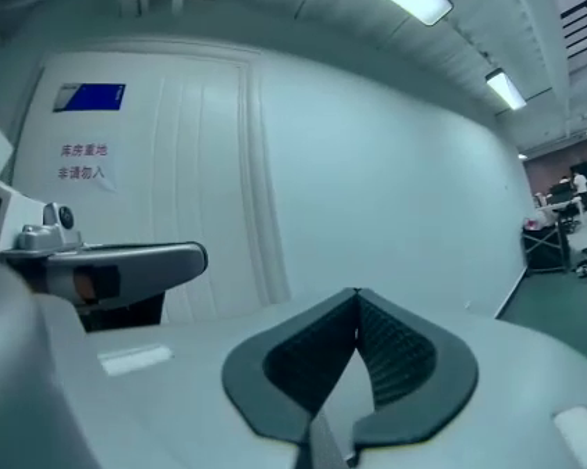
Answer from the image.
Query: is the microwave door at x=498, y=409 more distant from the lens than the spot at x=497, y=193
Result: I don't see the microwave door anywhere in the frame.
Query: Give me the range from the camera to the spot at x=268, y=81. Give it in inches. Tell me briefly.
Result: Seen from the camera, the spot at x=268, y=81 lies at a depth of 32.4in.
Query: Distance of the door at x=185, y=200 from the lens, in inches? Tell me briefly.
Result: Relative to the camera, the door at x=185, y=200 sits at a depth of 27.8in.
